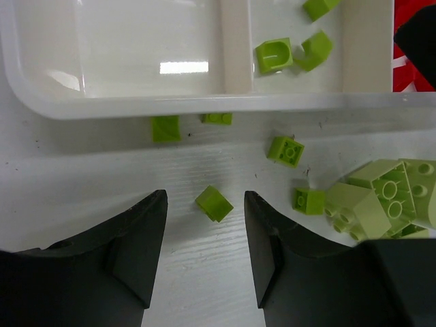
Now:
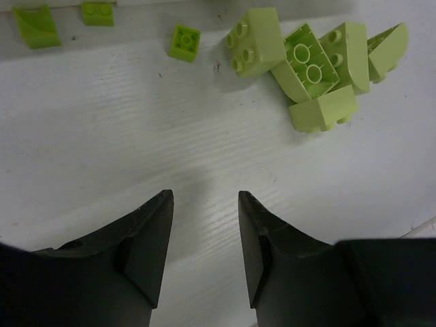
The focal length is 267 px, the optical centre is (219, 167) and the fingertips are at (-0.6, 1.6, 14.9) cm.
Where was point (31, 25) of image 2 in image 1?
[162, 128]
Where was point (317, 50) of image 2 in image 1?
[404, 187]
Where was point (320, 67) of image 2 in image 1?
[401, 203]
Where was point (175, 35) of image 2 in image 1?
[281, 146]
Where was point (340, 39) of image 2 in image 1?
[431, 174]
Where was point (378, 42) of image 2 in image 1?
out of view
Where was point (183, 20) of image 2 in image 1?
[288, 125]
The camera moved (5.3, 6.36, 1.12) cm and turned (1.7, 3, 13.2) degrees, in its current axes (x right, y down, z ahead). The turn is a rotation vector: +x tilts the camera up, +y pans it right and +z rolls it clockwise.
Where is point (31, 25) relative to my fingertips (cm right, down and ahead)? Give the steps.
In image 1: (162, 128)
Lens distortion: small
Without the rotation = (162, 128) rotated by (-1.7, -3, -13.2) degrees = (141, 151)
Shift in y = 151 - 25 = 126 px
Pixels from centre = 151 - 167 = -16 px
Depth = (focal length · move down - pixels from centre · move ahead) / shift = (267 · 6.36 - (-16) · 1.12) / 126 = (1698.12 - (-17.92)) / 126 = 1716.04 / 126 = 13.6 cm
Right of the camera ≈ -9.7 cm
Down from the camera ≈ -7.3 cm
From the fingertips = (right, down, depth) - fingertips = (-9.7, -7.3, 13.6) - (-0.6, 1.6, 14.9) = (-9.1, -8.9, -1.3) cm
If I closed now, would that point be between the fingertips? no
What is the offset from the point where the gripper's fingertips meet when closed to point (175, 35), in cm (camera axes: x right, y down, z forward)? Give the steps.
In image 1: (281, 146)
Lens distortion: small
Without the rotation = (281, 146) rotated by (-1.7, -3, -13.2) degrees = (261, 142)
Shift in y = 142 - 35 = 107 px
Pixels from centre = 142 - 167 = -25 px
Depth = (focal length · move down - pixels from centre · move ahead) / shift = (267 · 6.36 - (-25) · 1.12) / 107 = (1698.12 - (-28)) / 107 = 1726.12 / 107 = 16.1 cm
Right of the camera = (x - centre x) · depth / focal length = (175 - 219) · 16.1 / 267 = -2.7 cm
Down from the camera = (y - centre y) · depth / focal length = (35 - 167) · 16.1 / 267 = -8.0 cm
From the fingertips = (right, down, depth) - fingertips = (-2.7, -8.0, 16.1) - (-0.6, 1.6, 14.9) = (-2.1, -9.6, 1.2) cm
If I closed now, would that point be between the fingertips? no
